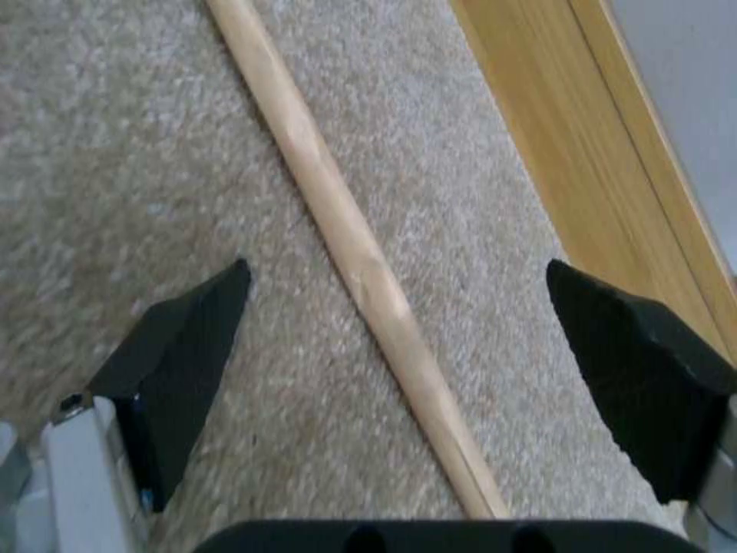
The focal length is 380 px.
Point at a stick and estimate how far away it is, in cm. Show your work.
Location: (345, 231)
Opposite edges: (336, 268), (379, 246)
Span in pixels = sqrt((379 - 336)**2 + (268 - 246)**2) = 48 px
Physical span ~ 1.9 cm
Depth = focal length * physical span / span in pixels = 380 * 1.9 / 48 = 15.0 cm
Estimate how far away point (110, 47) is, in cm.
12.1
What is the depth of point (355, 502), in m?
0.131
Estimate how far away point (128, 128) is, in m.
0.117
